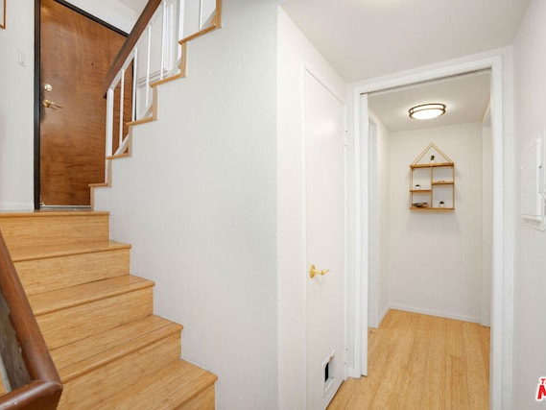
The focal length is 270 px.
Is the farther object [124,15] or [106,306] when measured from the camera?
[124,15]

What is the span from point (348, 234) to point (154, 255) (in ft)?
4.67

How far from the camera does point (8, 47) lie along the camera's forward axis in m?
2.27

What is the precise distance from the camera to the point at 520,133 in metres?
1.42

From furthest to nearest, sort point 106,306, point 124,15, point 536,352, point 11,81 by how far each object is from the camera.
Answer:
point 124,15 → point 11,81 → point 106,306 → point 536,352

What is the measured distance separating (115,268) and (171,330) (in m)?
0.65

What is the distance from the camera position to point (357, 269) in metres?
2.10

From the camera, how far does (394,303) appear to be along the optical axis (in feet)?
12.0

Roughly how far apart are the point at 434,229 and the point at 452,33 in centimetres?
258

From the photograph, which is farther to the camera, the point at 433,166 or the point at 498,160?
the point at 433,166

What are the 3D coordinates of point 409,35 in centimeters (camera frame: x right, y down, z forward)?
(76, -94, 150)

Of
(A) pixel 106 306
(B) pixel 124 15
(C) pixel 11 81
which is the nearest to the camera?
(A) pixel 106 306

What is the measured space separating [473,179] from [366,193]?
1990 mm

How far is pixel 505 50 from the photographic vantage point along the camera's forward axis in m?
1.56

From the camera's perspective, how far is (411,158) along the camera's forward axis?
3576 mm

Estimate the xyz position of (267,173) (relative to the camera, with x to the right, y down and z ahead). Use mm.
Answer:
(-28, -151, 1298)

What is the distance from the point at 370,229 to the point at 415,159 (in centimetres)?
121

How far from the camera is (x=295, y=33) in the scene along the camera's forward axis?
4.69ft

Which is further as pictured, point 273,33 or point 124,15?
point 124,15

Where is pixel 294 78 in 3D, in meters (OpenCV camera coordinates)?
(0.11, -0.66, 1.41)

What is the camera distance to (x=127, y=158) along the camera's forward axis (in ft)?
6.71

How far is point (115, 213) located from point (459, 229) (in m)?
3.71

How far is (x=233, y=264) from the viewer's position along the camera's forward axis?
4.69ft
